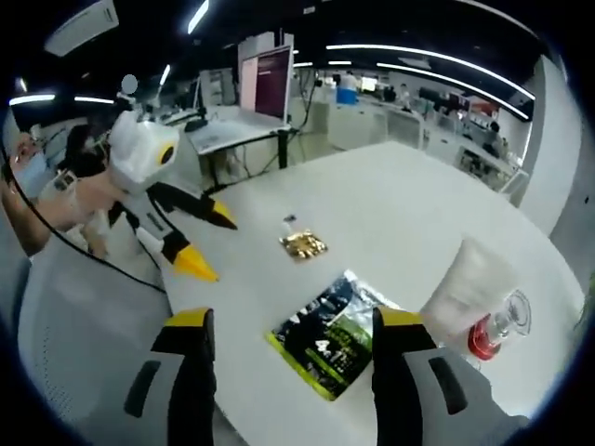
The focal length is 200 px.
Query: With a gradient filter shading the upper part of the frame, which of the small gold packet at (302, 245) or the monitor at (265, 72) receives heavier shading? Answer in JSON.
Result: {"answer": "the monitor"}
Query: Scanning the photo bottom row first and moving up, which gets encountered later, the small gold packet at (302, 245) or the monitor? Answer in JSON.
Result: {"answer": "the monitor"}
